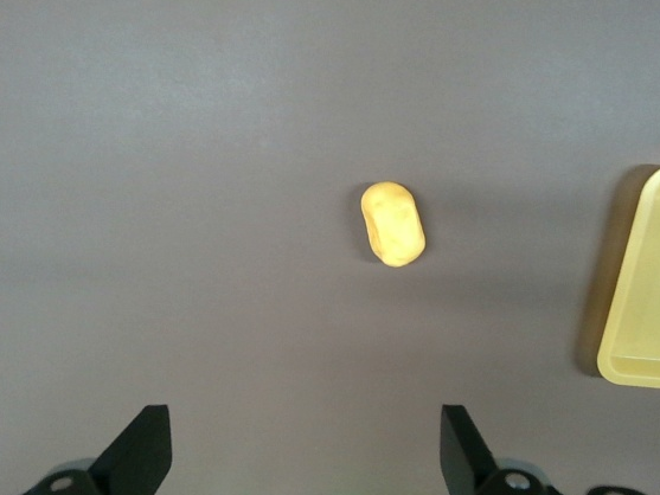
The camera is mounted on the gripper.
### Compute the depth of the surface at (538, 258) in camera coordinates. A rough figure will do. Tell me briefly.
21 inches from the camera.

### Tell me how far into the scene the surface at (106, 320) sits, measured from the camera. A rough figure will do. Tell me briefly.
About 22 inches from the camera.

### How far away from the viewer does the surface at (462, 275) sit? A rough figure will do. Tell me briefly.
21 inches.

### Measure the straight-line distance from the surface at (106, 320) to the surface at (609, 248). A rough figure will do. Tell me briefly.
Straight line: 24 inches.

